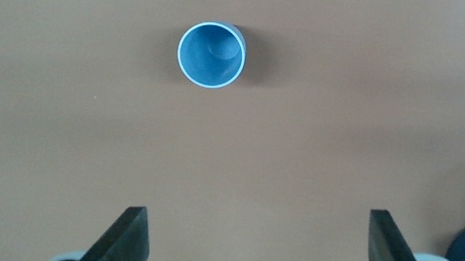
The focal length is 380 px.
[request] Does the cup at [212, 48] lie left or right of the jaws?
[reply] left
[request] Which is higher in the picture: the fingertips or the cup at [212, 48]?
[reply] the cup at [212, 48]
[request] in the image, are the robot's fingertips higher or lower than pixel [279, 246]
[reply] higher
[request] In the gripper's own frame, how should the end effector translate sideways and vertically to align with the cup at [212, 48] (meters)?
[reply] 0.094 m left; 0.063 m up
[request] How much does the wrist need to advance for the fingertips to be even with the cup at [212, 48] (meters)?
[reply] 0.391 m
